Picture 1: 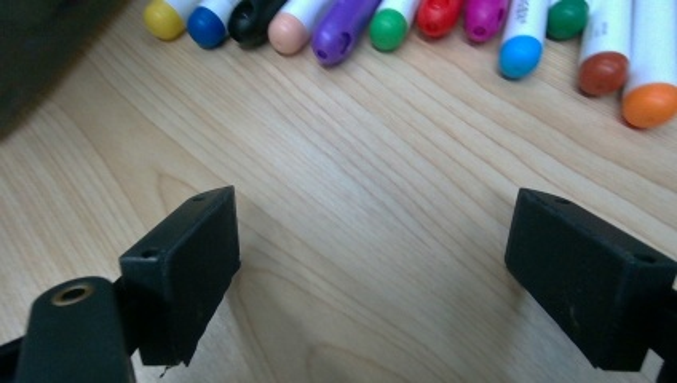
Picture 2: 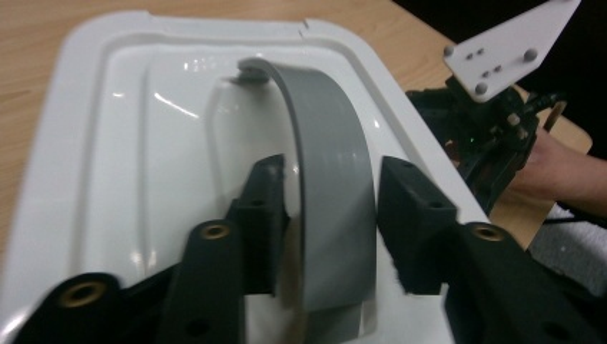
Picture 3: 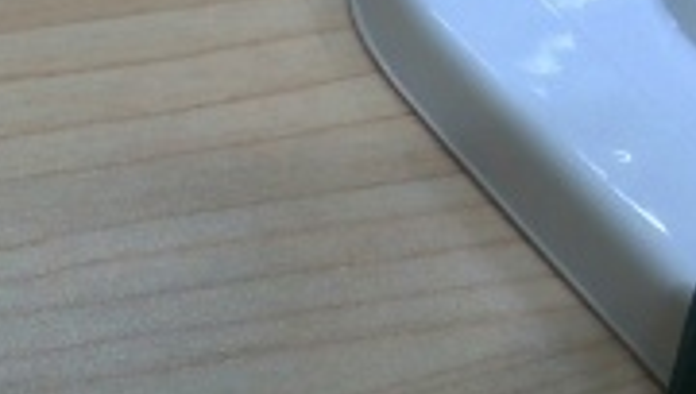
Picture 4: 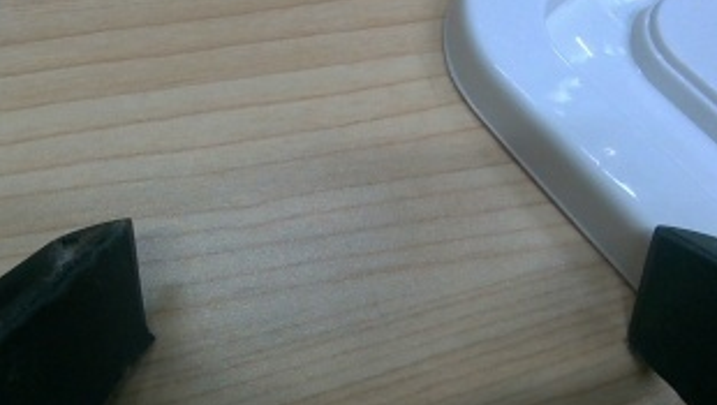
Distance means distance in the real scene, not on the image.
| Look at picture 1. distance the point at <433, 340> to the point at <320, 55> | 4.2 inches |
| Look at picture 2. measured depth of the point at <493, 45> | 7.9 inches |
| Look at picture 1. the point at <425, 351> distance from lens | 3.6 inches |
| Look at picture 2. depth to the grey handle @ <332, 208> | 3.5 inches |
